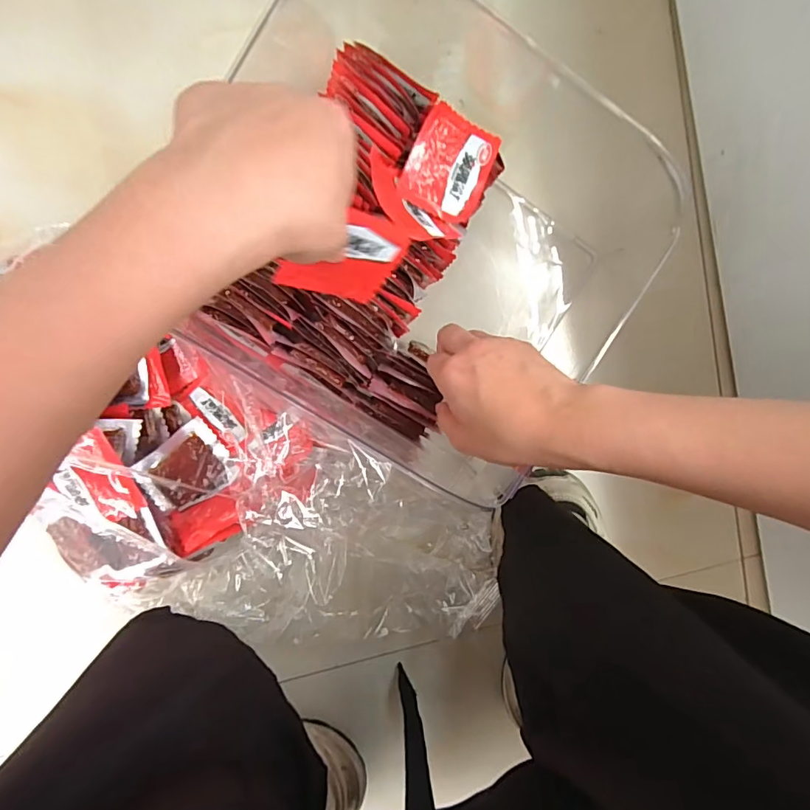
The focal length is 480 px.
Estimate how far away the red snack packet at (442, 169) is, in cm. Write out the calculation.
Edge pixels: (471, 123), (427, 212)
Physical size: about 7.2 cm
Size in pixels = sqrt((471 - 427)^2 + (212 - 123)^2) = 99 px
Depth = focal length * physical size / size in pixels = 480 * 7.2 / 99 = 34.9 cm
